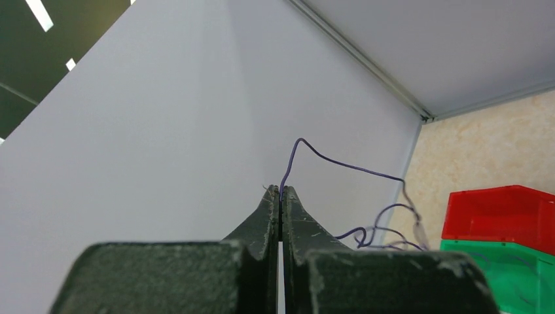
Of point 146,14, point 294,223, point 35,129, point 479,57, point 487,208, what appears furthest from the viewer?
point 479,57

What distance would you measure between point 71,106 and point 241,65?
41.8 centimetres

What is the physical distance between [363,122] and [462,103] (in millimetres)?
337

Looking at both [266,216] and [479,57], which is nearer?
[266,216]

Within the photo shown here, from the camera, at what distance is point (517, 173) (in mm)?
646

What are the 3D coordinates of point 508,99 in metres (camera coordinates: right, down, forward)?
(0.630, -0.159, 0.777)

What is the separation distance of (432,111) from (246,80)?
695 mm

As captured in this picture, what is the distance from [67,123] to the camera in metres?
0.603

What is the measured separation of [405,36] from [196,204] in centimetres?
75.6

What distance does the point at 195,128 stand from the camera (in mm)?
716

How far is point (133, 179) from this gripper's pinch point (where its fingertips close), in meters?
0.597

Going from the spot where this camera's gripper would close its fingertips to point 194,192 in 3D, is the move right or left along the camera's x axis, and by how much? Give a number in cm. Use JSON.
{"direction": "left", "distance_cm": 21.4}

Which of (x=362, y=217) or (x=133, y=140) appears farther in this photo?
(x=362, y=217)

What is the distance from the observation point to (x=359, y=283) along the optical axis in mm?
31

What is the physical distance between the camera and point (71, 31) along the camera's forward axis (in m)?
2.323

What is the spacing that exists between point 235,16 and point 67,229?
2.217 ft

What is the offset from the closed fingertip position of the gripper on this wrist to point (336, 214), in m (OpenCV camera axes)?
(0.162, 0.154, 0.699)

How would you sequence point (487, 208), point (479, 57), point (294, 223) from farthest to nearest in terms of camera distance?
point (479, 57)
point (487, 208)
point (294, 223)

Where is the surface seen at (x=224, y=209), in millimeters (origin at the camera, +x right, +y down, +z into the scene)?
(-145, 132, 717)

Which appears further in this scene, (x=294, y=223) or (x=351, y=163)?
(x=351, y=163)

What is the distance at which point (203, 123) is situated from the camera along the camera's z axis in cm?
72.6

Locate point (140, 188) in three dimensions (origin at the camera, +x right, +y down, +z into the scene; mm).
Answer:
(-324, 72, 643)

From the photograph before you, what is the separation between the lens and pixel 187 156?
27.47 inches

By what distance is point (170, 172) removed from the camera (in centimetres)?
67.7

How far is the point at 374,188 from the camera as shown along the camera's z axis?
3.020 feet

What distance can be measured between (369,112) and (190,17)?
62.2cm

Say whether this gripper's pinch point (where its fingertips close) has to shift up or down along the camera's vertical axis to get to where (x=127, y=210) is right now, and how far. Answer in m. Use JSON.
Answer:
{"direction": "down", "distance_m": 0.101}
